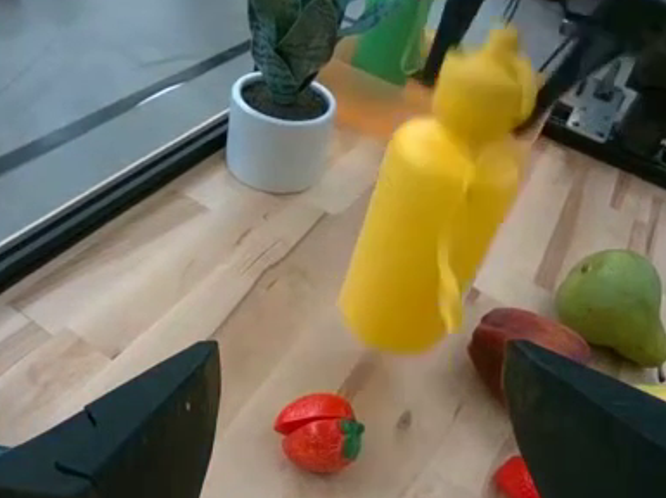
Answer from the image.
Tell me if the bottle located at x=450, y=172 is further right than the fingers.
Answer:
Yes.
To point directly at the strawberry located at x=511, y=476, which way does the arm need to shift in the wrist camera view, upward or downward?
Answer:
Down.
how far do the fingers have to go forward to get to the apple
Answer:
About 0.251 m.
Which way to the strawberry located at x=511, y=476 from the tool tip, left or right?
Answer:
Right.
How far ahead of the fingertips, along the approach axis, is the strawberry located at x=511, y=476?
Answer:
About 0.179 m.
